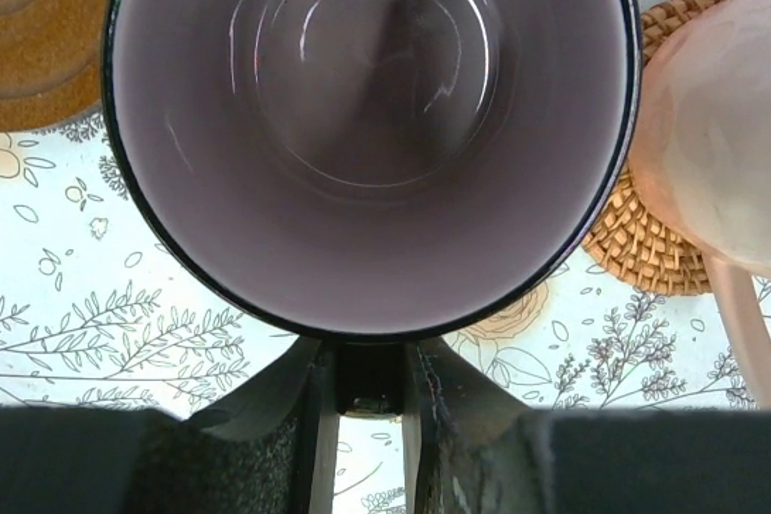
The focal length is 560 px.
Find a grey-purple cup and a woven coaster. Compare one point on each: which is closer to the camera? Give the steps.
Grey-purple cup: at (371, 99), depth: about 16.7 cm
Woven coaster: at (628, 241), depth: about 20.1 cm
Compare the depths: 16.7 < 20.1
Closer to the camera: grey-purple cup
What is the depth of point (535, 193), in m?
0.11
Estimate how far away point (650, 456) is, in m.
0.03
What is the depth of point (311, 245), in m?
0.12
